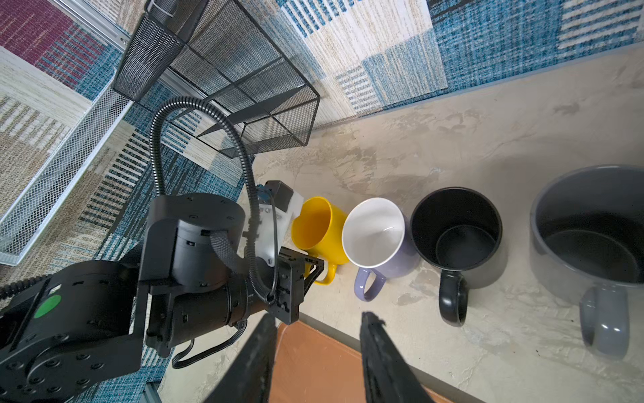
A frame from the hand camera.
Q1. To stretch a string straight from the camera to one object, which needs the shorter string, the lavender mug @ (376, 237) or the grey mug @ (587, 214)?
A1. The grey mug.

Q2. To bring the camera into contact with one of the yellow mug @ (316, 231) or the grey mug @ (587, 214), which needs more travel?
A2. The yellow mug.

Q3. To wedge a folded napkin into the gap between the black mug @ (457, 228) and the yellow mug @ (316, 231), which side of the yellow mug @ (316, 231) should it go against, from the camera's view: right or left?
A3. Right.

Q4. A gripper heading camera-left to come level with the black mug @ (457, 228) halts here. Which error is this, overshot or stopped short?
A4. Overshot.

